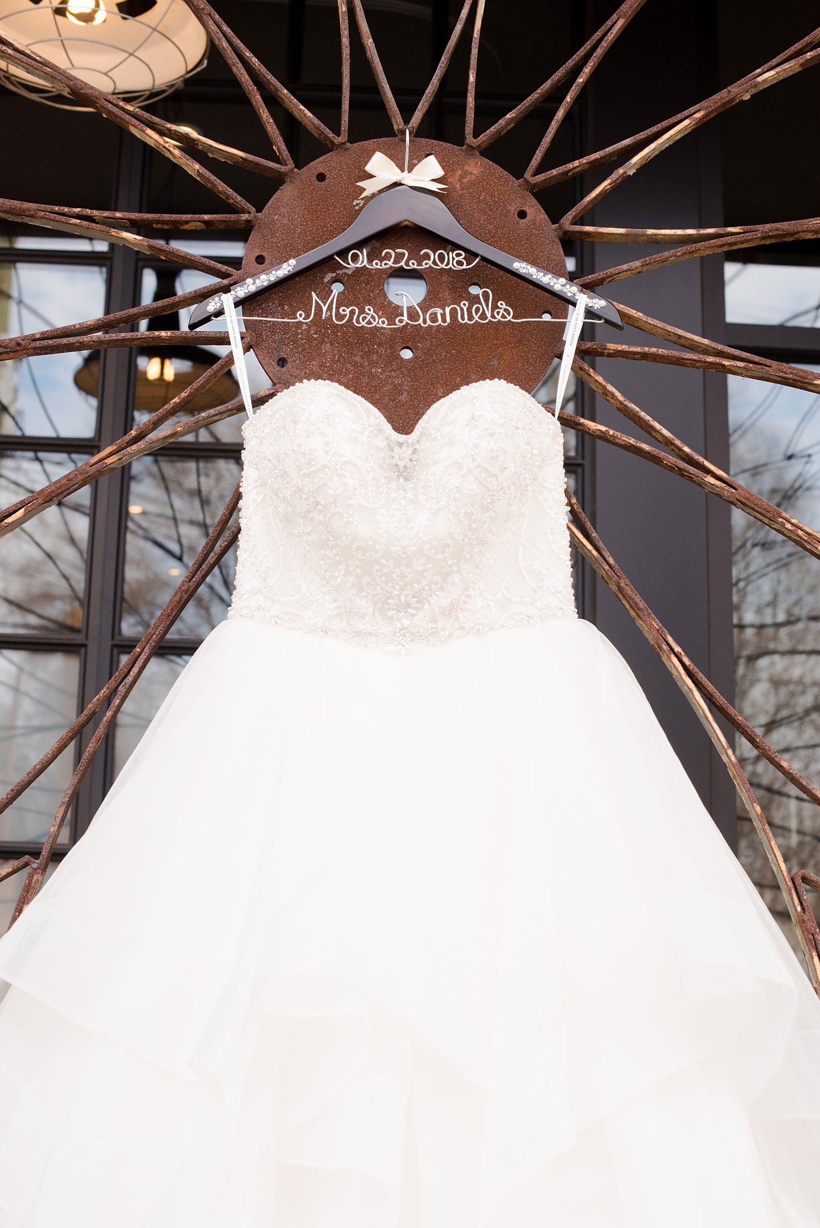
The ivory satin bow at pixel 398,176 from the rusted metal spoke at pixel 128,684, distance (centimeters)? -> 60.1 cm.
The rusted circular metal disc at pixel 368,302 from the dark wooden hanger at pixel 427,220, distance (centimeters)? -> 10.3 cm.
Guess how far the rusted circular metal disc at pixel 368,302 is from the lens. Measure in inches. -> 60.4 in.
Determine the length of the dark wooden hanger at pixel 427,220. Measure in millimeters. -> 428 mm.
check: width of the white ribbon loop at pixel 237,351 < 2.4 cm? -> Yes.
